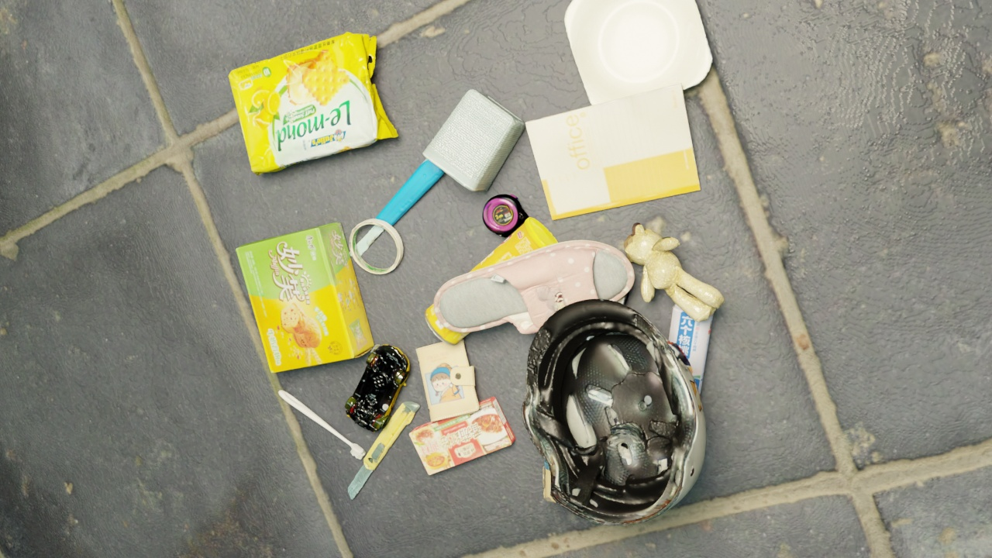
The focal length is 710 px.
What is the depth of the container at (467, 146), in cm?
97.8
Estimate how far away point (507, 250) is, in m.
0.978
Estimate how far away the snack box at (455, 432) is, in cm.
109.7
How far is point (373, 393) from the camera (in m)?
1.094
